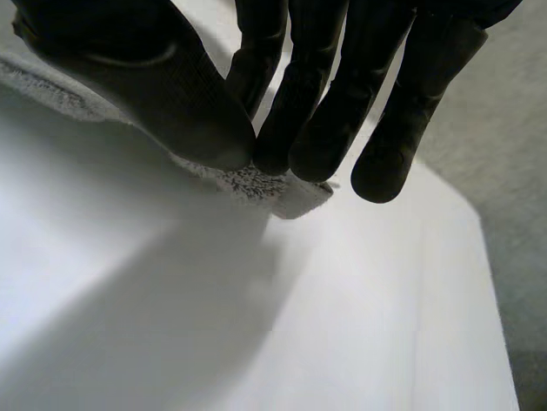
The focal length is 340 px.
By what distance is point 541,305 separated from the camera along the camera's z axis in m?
0.714

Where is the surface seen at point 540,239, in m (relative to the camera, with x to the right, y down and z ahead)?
(0.513, 0.064, 0.659)

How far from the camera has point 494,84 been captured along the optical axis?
57.7 cm

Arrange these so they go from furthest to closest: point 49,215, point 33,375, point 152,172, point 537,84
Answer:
point 537,84 → point 152,172 → point 49,215 → point 33,375

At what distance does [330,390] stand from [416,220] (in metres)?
0.307

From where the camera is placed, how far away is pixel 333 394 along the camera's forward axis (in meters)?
0.224

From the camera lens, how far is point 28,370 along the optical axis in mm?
146

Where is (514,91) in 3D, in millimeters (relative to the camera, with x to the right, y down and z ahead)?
(403, -190, 572)

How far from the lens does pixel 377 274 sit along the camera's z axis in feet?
1.091

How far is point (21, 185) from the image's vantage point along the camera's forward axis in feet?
0.616

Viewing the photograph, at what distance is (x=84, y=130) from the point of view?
0.750 feet

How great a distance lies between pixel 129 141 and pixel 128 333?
135 mm

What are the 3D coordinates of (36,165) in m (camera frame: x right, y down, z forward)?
(-0.140, -0.024, 0.199)

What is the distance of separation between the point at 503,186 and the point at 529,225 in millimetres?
94

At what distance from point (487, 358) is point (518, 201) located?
1.322ft

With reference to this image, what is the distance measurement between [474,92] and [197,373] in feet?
2.082

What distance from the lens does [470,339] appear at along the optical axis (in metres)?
0.365

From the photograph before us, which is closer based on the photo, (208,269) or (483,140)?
(208,269)

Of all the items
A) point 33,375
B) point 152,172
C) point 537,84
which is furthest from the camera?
point 537,84

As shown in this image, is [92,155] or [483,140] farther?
[483,140]

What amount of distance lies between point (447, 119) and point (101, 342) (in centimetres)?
65.4

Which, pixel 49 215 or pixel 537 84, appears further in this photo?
pixel 537 84

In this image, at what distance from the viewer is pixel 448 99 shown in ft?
2.013
